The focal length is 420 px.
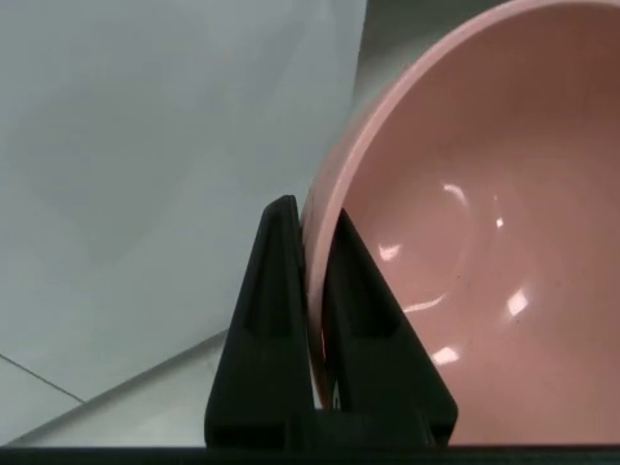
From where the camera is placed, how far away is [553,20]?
0.12 m

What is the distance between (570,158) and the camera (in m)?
0.16

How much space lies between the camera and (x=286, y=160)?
41.8 cm

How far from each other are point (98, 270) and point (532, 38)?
1.245 ft

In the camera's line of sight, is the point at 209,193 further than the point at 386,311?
Yes

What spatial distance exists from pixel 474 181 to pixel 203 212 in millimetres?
290

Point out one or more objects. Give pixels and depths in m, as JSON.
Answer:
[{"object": "bowl", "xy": [509, 221], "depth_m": 0.174}]

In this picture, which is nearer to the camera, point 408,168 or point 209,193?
point 408,168

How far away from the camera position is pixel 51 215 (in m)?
0.31

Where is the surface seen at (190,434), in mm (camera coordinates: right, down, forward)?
(-188, 317, 643)

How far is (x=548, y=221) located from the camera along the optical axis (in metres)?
0.17

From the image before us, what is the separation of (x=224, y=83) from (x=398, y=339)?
0.28 metres

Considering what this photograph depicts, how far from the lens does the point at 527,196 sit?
0.562 feet

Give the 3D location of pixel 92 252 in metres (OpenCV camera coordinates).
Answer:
(-0.194, 0.018, 0.361)

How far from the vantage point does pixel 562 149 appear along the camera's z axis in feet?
0.53

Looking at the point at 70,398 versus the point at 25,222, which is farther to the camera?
the point at 70,398

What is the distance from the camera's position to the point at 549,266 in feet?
0.57

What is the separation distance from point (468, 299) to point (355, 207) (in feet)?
0.21
